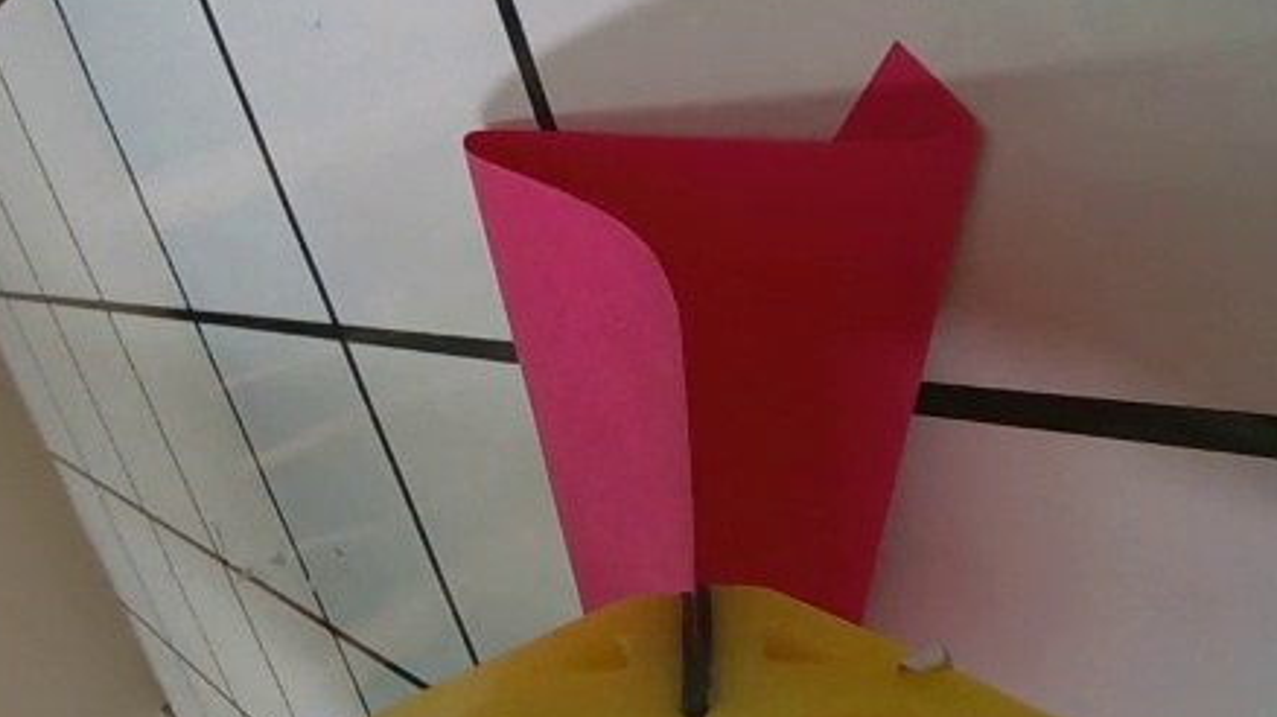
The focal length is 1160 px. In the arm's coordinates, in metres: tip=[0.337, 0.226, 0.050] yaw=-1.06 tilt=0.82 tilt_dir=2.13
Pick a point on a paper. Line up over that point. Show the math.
Paper: at (721, 304)
Going straight down, the gripper lands at: (974, 443)
Offset right in the image ≈ -0.017 m
Offset up in the image ≈ 0.016 m
Image right, in the arm's axes = (cos(yaw), sin(yaw)) = (cos(-1.06), sin(-1.06)) = (0.489, -0.872)
Image up, in the arm's axes = (-sin(yaw), cos(yaw)) = (0.872, 0.489)
Move = offset right × image right + offset up × image up = -0.017 × (0.489, -0.872) + 0.016 × (0.872, 0.489) = (0.006, 0.023) m
New position = tip + move = (0.337, 0.226) + (0.006, 0.023) = (0.343, 0.249) m
Length of the move = √(0.006² + 0.023²) = 0.024 m
Lined up already (within 0.02 m)? 0.024 ≥ 0.02, so no
